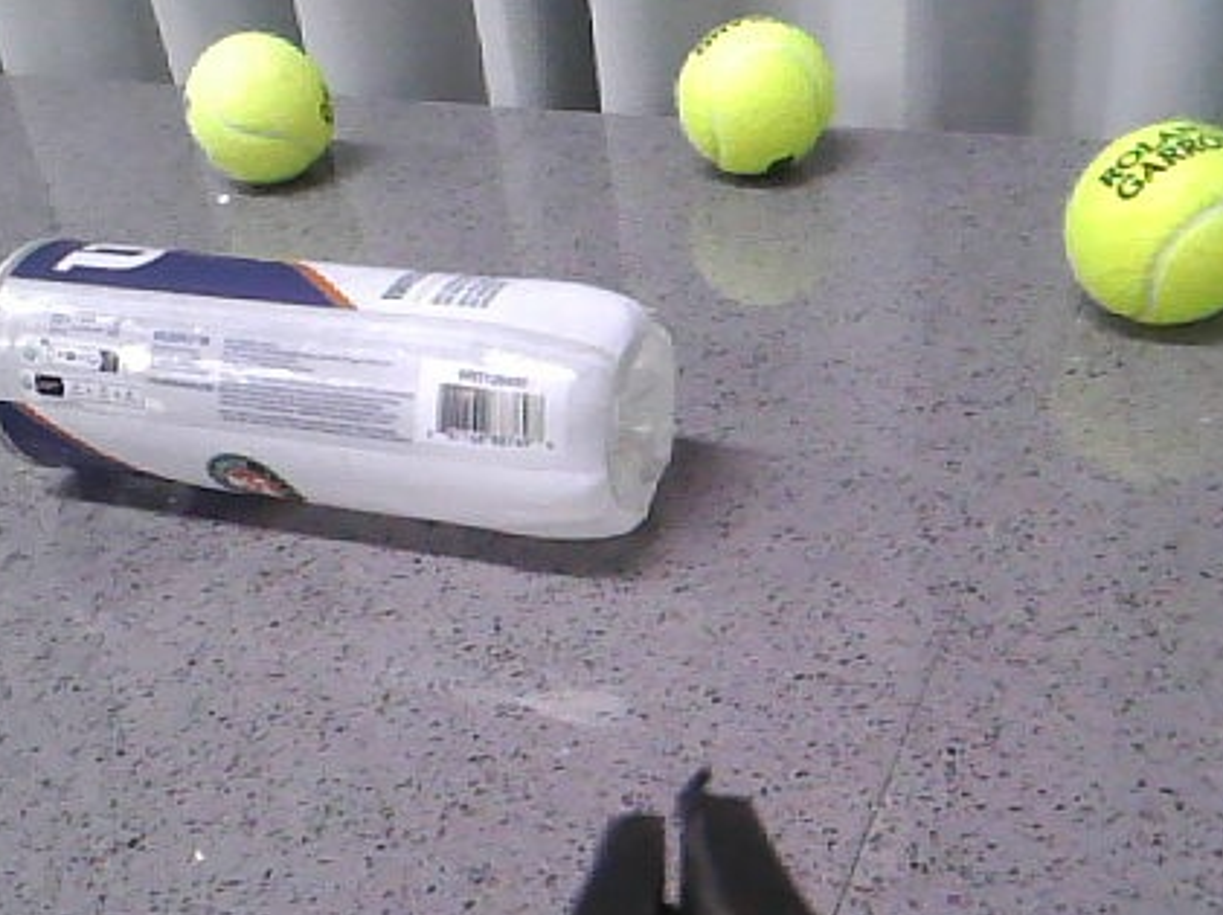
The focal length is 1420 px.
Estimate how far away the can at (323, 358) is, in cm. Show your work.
Actual span ≈ 6.8 cm
Edge pixels: (312, 499), (332, 265)
Apparent span = √((332 − 312)² + (499 − 265)²) = 235 px
Depth = focal length × actual span / apparent span = 1420 × 6.8 / 235 = 41.1 cm
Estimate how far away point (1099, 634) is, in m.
0.353
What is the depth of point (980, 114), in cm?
65.2
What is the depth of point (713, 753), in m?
0.334
